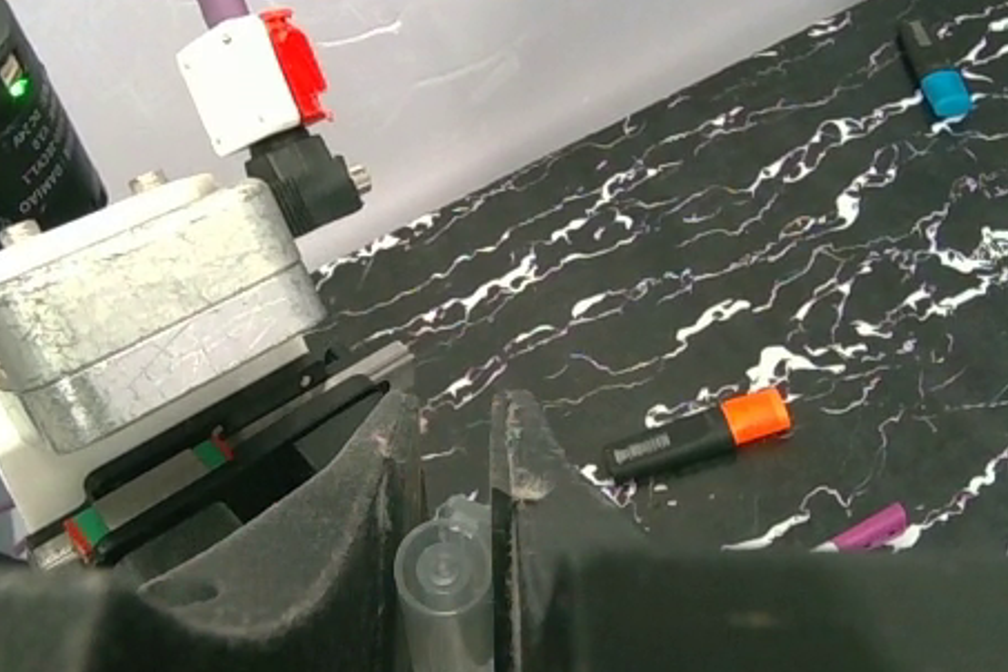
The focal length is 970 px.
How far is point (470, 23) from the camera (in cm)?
68.4
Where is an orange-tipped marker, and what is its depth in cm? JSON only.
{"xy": [750, 419], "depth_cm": 55.4}
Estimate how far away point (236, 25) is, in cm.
14.7
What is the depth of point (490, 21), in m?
0.691
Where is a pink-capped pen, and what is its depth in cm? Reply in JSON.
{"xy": [882, 526], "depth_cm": 50.5}
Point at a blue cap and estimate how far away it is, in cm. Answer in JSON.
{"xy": [946, 96], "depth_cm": 68.0}
